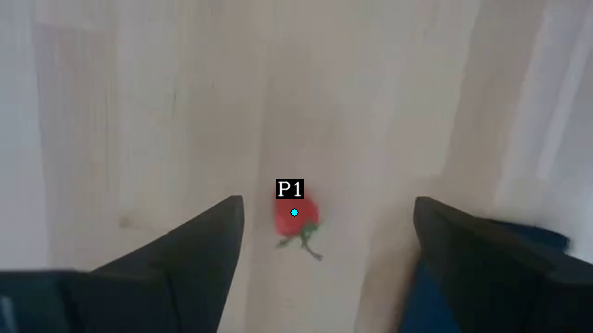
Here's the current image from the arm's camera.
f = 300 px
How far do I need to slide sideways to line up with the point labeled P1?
1.1 cm to the left to line up with the point labeled P1.
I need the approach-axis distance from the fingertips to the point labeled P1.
The point labeled P1: 7.9 cm.
